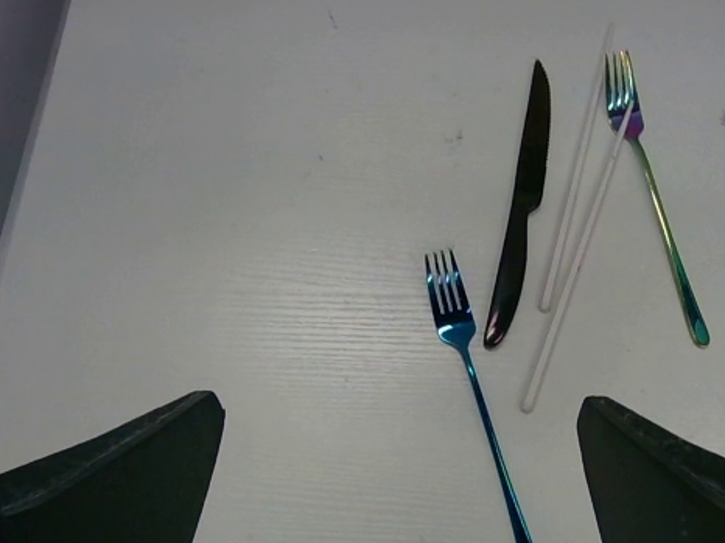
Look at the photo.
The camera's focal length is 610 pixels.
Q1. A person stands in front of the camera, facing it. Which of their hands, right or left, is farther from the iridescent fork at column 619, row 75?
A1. right

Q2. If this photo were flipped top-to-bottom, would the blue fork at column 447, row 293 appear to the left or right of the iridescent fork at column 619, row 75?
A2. left

